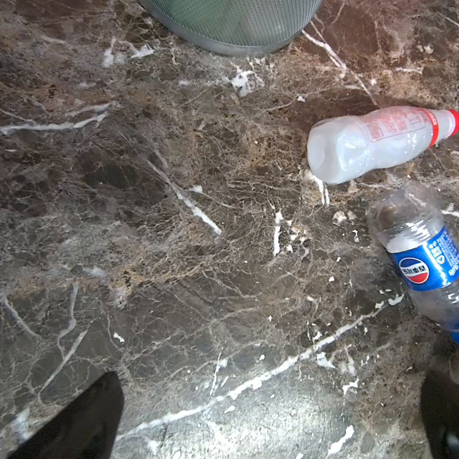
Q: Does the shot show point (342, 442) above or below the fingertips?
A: Below.
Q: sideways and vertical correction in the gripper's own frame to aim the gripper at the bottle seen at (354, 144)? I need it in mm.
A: 76mm to the right, 20mm up.
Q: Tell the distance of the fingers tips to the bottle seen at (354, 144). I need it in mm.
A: ~211mm.
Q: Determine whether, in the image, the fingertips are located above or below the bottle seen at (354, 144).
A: Below.
